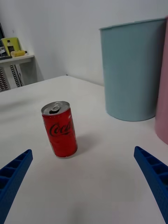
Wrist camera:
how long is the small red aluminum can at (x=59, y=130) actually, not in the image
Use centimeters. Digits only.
11.1
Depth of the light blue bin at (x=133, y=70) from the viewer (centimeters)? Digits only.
29.5
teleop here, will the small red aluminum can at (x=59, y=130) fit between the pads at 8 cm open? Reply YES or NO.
YES
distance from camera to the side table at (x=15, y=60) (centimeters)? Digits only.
141.0
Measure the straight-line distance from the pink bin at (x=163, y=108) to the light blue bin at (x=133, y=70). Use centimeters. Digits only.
10.1
